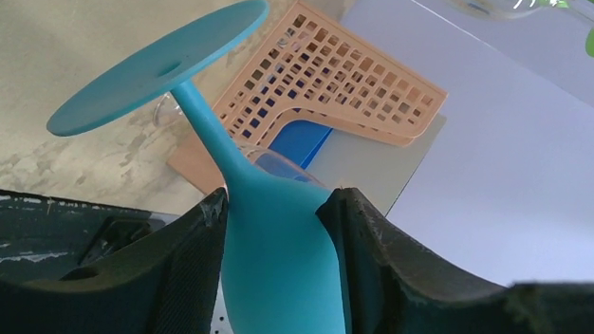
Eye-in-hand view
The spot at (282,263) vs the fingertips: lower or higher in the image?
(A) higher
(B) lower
(B)
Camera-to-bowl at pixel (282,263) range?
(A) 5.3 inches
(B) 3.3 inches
(A)
